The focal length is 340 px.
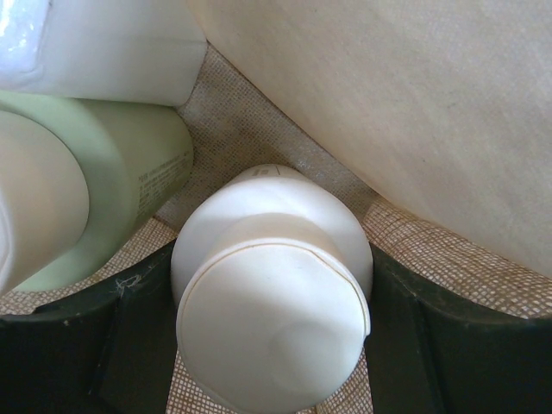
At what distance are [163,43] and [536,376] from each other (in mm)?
141

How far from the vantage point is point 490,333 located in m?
0.06

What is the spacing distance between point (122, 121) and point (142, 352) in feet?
0.25

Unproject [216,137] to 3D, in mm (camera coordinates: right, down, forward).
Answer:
(-37, -44, 211)

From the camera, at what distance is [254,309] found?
8.9 centimetres

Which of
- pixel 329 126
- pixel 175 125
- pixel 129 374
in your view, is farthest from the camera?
pixel 175 125

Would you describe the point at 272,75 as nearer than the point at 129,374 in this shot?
No

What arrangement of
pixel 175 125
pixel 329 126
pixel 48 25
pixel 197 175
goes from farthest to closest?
pixel 197 175, pixel 175 125, pixel 329 126, pixel 48 25

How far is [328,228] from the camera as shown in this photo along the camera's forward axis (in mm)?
112

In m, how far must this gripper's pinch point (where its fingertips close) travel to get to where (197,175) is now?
0.09

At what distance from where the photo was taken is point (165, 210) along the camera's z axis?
0.23m

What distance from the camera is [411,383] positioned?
85mm

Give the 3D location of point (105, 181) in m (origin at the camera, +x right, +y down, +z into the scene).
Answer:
(-0.052, -0.008, 0.102)

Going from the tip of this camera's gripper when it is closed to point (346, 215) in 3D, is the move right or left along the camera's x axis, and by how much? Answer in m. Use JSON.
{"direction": "right", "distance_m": 0.027}

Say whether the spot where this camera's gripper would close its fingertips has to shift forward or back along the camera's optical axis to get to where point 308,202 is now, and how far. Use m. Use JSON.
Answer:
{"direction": "back", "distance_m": 0.037}

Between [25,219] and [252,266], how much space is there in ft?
0.17

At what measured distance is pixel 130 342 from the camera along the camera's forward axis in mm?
86

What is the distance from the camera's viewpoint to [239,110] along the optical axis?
207 mm

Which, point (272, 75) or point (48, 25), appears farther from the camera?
point (272, 75)

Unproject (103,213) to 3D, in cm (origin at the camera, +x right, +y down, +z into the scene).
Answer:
(-5.4, 0.2, 10.5)

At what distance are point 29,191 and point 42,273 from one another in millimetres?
41

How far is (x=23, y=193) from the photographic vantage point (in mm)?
74

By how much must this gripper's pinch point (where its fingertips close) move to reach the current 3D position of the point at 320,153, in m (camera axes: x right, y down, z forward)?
(0.031, -0.053, 0.072)

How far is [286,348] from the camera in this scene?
0.09m

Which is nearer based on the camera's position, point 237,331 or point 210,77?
point 237,331

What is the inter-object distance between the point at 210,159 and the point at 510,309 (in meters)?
0.17
